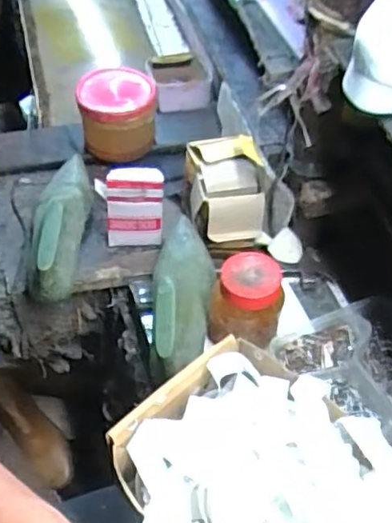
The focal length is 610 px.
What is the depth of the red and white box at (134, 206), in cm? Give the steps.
Edges: (135, 166), (135, 247)
Actual span ~ 10.9 cm
Span in the image = 247 - 166 = 81 px
Depth = focal length * actual span / span in the image = 610 * 10.9 / 81 = 82.1 cm
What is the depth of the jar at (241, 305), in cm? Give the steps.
Edges: (258, 250), (259, 347)
Actual span ~ 11.2 cm
Span in the image = sqrt((259 - 258)**2 + (347 - 250)**2) = 97 px
Depth = focal length * actual span / span in the image = 610 * 11.2 / 97 = 70.4 cm
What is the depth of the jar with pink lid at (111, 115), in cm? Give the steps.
Edges: (115, 67), (115, 164)
Actual span ~ 15.0 cm
Span in the image = 164 - 67 = 97 px
Depth = focal length * actual span / span in the image = 610 * 15.0 / 97 = 94.3 cm
